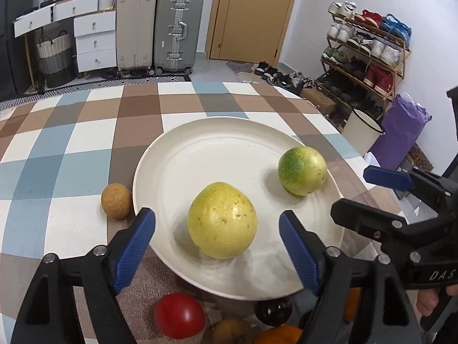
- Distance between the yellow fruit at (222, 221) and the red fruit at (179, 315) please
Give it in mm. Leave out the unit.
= 65
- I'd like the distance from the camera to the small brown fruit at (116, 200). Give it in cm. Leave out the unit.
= 13
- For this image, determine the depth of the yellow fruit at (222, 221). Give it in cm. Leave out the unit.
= 11
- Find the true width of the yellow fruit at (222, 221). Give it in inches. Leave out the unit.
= 2
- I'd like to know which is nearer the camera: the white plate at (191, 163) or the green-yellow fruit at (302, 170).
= green-yellow fruit
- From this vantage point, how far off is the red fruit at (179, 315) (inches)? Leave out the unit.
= 3
